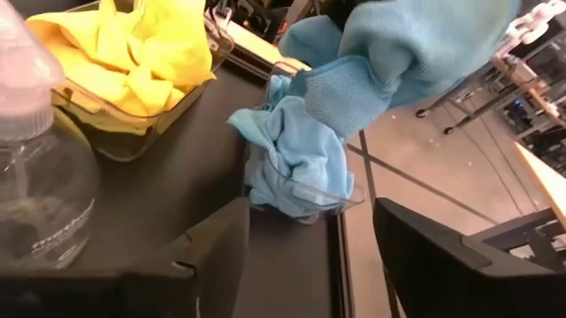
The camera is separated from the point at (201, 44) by 35.1 cm.
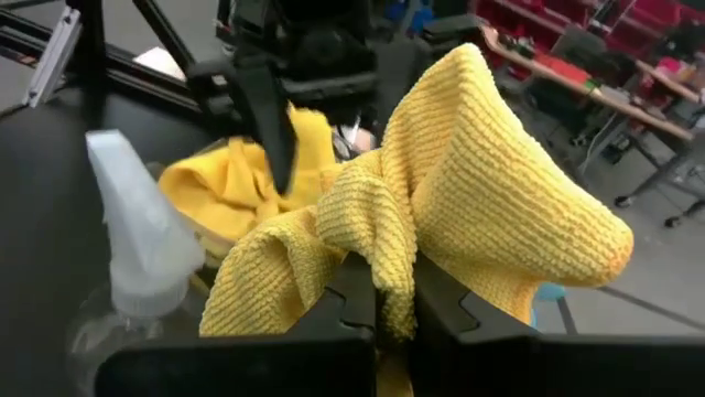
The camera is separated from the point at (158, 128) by 54.5 cm.
